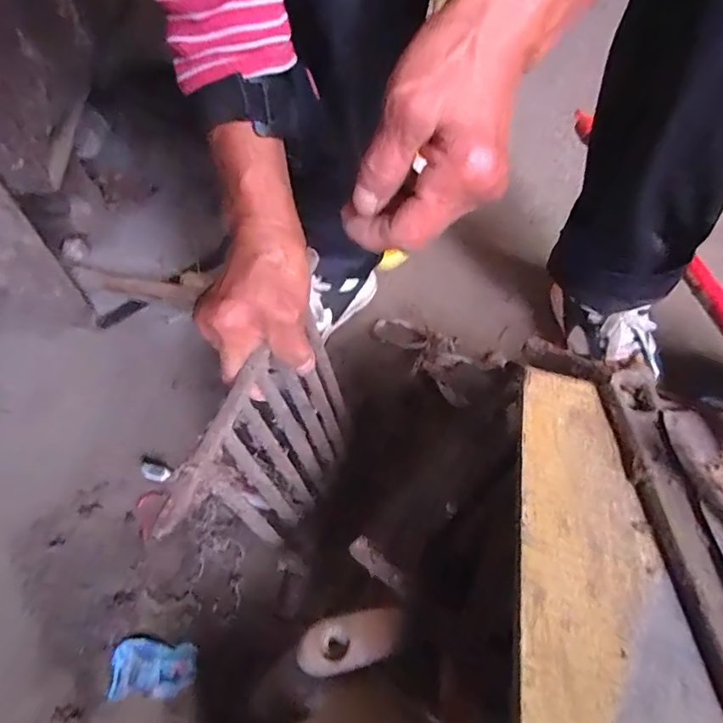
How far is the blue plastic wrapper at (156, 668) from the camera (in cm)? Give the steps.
Opposite edges: (110, 668), (196, 668)
Physical size ≈ 7.5 cm
Size in the image = 196 - 110 = 86 px
Focal length ≈ 480 px
Depth = focal length · physical size / size in the image = 480 · 7.5 / 86 = 41.9 cm
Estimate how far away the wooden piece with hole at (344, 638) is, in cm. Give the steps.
Opposite edges: (296, 655), (403, 629)
Physical size ≈ 6.5 cm
Size in the image = √((403 - 296)² + (655 - 629)²) = 110 px
Depth = focal length · physical size / size in the image = 480 · 6.5 / 110 = 28.4 cm
